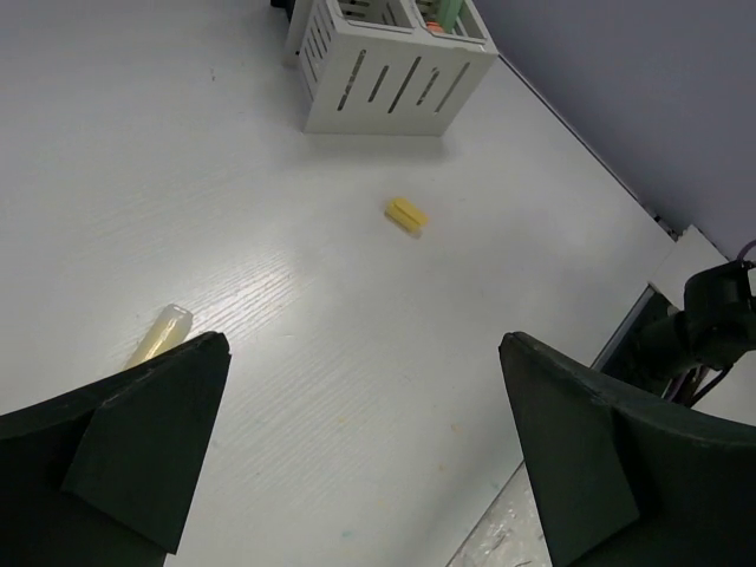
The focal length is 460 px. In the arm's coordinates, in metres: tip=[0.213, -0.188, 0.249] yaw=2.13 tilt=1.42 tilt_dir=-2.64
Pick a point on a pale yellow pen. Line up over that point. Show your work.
Pale yellow pen: at (160, 334)
Where the gripper would land: (260, 463)
Error right in the image: about -0.087 m
Error up in the image: about 0.085 m
Image right, in the arm's axes = (cos(yaw), sin(yaw)) = (cos(2.13), sin(2.13)) = (-0.531, 0.848)
Image up, in the arm's axes = (-sin(yaw), cos(yaw)) = (-0.848, -0.531)
Move = error right * image right + error up * image up = -0.087 * (-0.531, 0.848) + 0.085 * (-0.848, -0.531) = (-0.026, -0.119) m
Goal = tip + move = (0.213, -0.188) + (-0.026, -0.119) = (0.187, -0.307) m
Distance to move = sqrt((-0.026)^2 + (-0.119)^2) = 0.122 m
Lined up to begin with (within 0.02 m)? 0.122 >= 0.02, so no
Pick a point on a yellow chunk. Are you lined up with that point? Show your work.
Yellow chunk: at (408, 213)
Where the gripper would land: (260, 463)
Error right in the image: about 0.121 m
Error up in the image: about 0.258 m
Image right, in the arm's axes = (cos(yaw), sin(yaw)) = (cos(2.13), sin(2.13)) = (-0.531, 0.848)
Image up, in the arm's axes = (-sin(yaw), cos(yaw)) = (-0.848, -0.531)
Move = error right * image right + error up * image up = 0.121 * (-0.531, 0.848) + 0.258 * (-0.848, -0.531) = (-0.283, -0.034) m
Goal = tip + move = (0.213, -0.188) + (-0.283, -0.034) = (-0.070, -0.222) m
Distance to move = sqrt((-0.283)^2 + (-0.034)^2) = 0.285 m
Lined up (within 0.02 m)? 0.285 >= 0.02, so no
